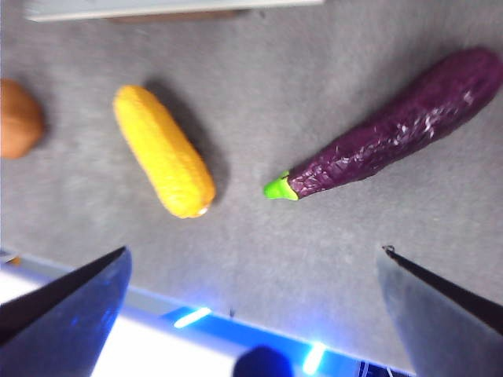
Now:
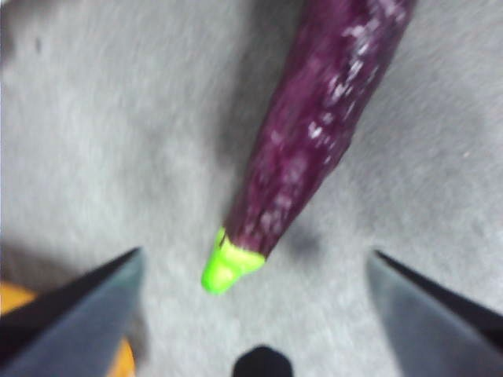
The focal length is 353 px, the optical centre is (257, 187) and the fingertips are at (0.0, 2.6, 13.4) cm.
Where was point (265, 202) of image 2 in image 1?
[316, 172]
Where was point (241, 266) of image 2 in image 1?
[285, 194]
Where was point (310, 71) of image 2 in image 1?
[373, 129]
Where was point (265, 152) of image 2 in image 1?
[328, 152]
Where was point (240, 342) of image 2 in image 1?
[263, 227]
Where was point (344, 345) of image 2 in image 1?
[309, 263]
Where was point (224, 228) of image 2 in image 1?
[289, 172]
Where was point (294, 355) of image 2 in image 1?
[283, 250]
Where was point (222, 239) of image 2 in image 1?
[285, 176]
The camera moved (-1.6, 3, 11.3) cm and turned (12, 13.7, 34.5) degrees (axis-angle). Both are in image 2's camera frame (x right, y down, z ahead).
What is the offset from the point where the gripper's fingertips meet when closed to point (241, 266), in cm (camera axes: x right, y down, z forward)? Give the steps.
In image 1: (285, 194)
Lens distortion: small
Without the rotation = (285, 194) rotated by (-12, -13.7, -34.5) degrees = (226, 273)
Shift in x = 226 - 241 = -15 px
Pixels from centre = 226 - 257 = -31 px
Depth = (focal length * move right - pixels from centre * move ahead) / shift = (353 * (-1.6) - (-31) * 11.3) / (-15) = (-564.8 - (-350.3)) / (-15) = -214.5 / (-15) = 14.3 cm
Right of the camera = (x - centre x) * depth / focal length = (241 - 257) * 14.3 / 353 = -0.6 cm
Down from the camera = (y - centre y) * depth / focal length = (266 - 187) * 14.3 / 353 = 3.2 cm
From the fingertips = (right, down, depth) - fingertips = (-0.6, 3.2, 14.3) - (0.0, 2.6, 13.4) = (-0.6, 0.6, 0.9) cm
Is that point where the fingertips would close? maybe
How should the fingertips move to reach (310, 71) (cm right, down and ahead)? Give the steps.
In image 1: (373, 129)
Lens distortion: small
Without the rotation = (373, 129) rotated by (-12, -13.7, -34.5) degrees = (259, 172)
Shift in y = 172 - 71 = 101 px
Pixels from centre = 172 - 187 = -15 px
Depth = (focal length * move down - pixels from centre * move ahead) / shift = (353 * 3 - (-15) * 11.3) / 101 = (1059 - (-169.5)) / 101 = 1228.5 / 101 = 12.2 cm
Right of the camera = (x - centre x) * depth / focal length = (310 - 257) * 12.2 / 353 = 1.8 cm
Down from the camera = (y - centre y) * depth / focal length = (71 - 187) * 12.2 / 353 = -4.0 cm
From the fingertips = (right, down, depth) - fingertips = (1.8, -4.0, 12.2) - (0.0, 2.6, 13.4) = (1.8, -6.6, -1.2) cm
Is that point where the fingertips would close? no
